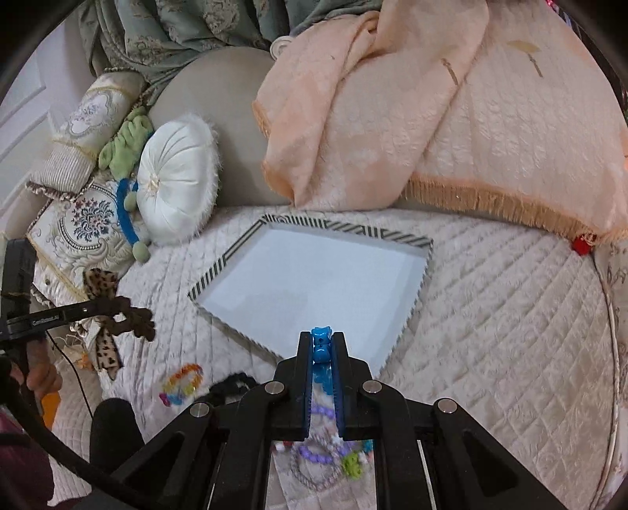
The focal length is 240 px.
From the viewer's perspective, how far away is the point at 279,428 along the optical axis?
64mm

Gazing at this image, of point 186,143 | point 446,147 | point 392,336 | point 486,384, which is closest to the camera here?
point 486,384

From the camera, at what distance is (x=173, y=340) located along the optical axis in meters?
0.357

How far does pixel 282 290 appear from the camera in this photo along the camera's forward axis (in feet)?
1.189

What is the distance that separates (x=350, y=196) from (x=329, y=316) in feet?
0.819

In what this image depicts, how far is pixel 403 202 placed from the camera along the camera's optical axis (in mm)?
411

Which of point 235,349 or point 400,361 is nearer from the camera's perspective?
point 400,361

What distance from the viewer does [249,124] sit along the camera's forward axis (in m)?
0.487

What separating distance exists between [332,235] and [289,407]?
35.4 centimetres

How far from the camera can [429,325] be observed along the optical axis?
0.261 meters

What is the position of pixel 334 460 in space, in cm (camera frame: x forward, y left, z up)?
(18.3, -1.8, -17.4)

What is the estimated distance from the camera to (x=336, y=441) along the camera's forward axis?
0.199 meters

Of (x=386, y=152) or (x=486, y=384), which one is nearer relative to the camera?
(x=486, y=384)

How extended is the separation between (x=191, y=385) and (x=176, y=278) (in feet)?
0.960

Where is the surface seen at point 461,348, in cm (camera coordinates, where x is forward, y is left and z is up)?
(22.9, -16.4, -7.9)

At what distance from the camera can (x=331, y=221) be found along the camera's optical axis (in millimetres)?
401

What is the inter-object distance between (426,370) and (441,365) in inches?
0.73

